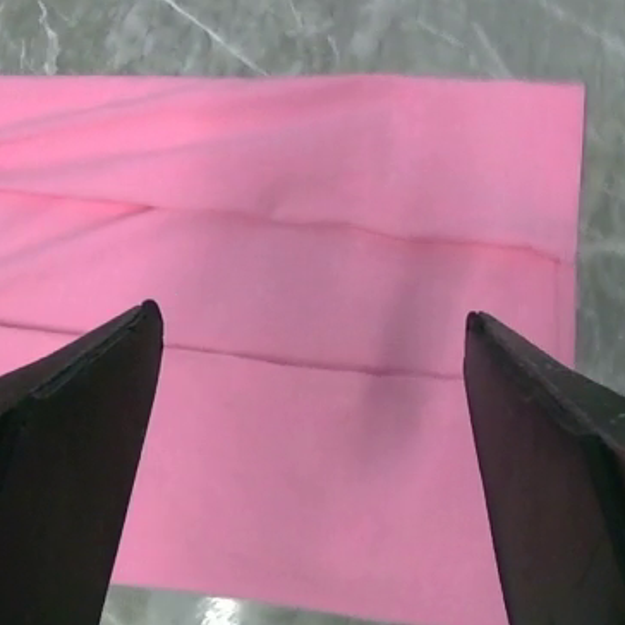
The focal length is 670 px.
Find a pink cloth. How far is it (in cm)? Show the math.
Position in the image: (315, 230)
Edge pixels: (166, 585), (187, 79)
Size in the image = sqrt((187 - 166)^2 + (585 - 79)^2) = 506 px
Physical size ≈ 25.6 cm
Depth = focal length * physical size / size in the image = 670 * 25.6 / 506 = 33.9 cm
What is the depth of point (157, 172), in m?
0.360
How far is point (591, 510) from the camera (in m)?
0.074
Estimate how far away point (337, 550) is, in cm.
30.5
